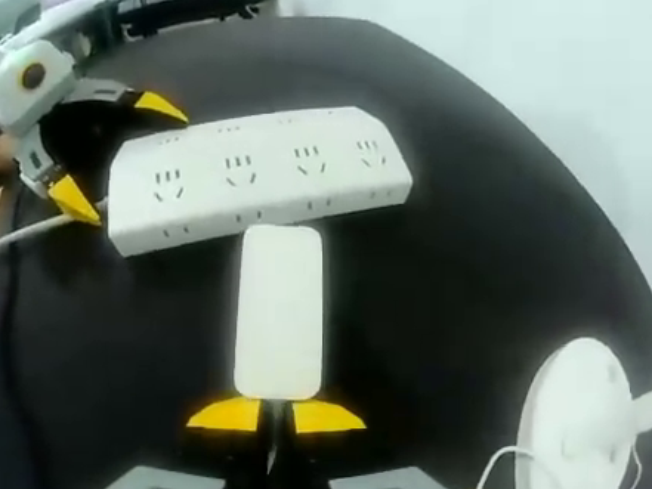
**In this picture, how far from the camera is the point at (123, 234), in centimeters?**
15.4 centimeters

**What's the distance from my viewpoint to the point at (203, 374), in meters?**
0.139 meters

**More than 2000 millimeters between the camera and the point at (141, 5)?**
No

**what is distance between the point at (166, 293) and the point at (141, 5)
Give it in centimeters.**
130.4 centimeters

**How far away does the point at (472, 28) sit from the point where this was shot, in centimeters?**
40.7 centimeters

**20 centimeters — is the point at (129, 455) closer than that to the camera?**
Yes

